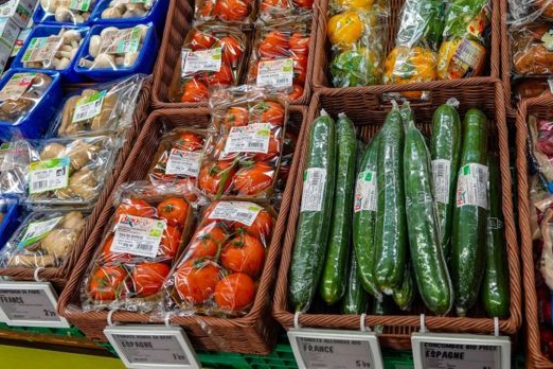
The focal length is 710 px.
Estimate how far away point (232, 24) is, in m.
1.283
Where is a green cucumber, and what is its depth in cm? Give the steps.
Location: (469, 213)
Edge pixels: (463, 315), (476, 109)
Size in the image = √((476 - 463)² + (315 - 109)²) = 206 px
Real size ≈ 25.7 cm
Distance from the camera = focal length × real size / size in the image = 710 × 25.7 / 206 = 88.6 cm
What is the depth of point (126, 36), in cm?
127.6
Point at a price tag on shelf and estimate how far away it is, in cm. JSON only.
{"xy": [25, 303], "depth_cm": 99.5}
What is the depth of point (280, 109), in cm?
107.0
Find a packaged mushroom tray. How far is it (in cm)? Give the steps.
Location: (58, 170)
Edge pixels: (0, 179), (112, 161)
Size in the image = √((112 - 0)² + (179 - 161)²) = 113 px
Real size ≈ 18.1 cm
Distance from the camera = focal length × real size / size in the image = 710 × 18.1 / 113 = 113.7 cm
